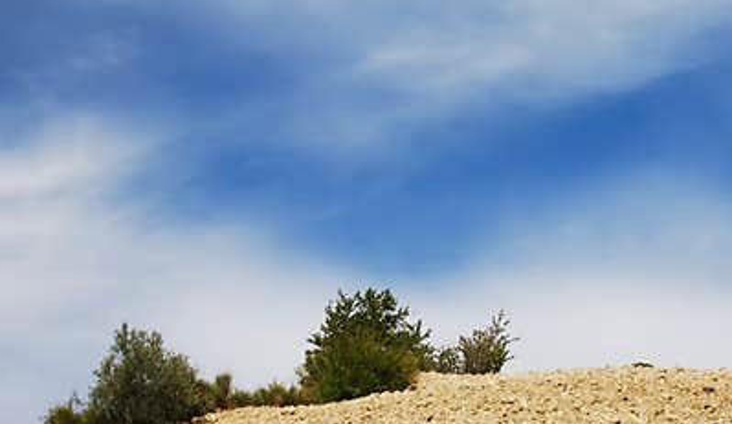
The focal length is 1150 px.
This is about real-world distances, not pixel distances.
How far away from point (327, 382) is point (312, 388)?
1.33 metres

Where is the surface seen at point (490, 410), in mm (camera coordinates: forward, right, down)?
(20292, 2219, 3519)

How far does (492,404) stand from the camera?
20739mm

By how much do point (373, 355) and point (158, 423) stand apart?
4.78 m

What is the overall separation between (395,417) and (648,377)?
205 inches

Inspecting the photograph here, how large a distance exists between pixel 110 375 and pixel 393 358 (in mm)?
5910

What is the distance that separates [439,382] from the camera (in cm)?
2490

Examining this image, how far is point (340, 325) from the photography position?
29.0 metres

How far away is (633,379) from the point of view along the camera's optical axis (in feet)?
72.0

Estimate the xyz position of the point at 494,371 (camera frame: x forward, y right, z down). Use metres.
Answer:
(31.67, 3.57, 4.43)

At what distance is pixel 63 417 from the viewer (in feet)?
79.5

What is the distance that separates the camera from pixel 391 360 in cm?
2533

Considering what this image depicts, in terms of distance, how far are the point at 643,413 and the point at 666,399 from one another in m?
1.31

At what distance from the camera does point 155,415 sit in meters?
23.5

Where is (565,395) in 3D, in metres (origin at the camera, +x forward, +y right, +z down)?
(20.92, 3.68, 3.39)

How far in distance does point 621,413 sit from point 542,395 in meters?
2.26

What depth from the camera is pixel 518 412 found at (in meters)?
19.9

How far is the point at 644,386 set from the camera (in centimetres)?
2125
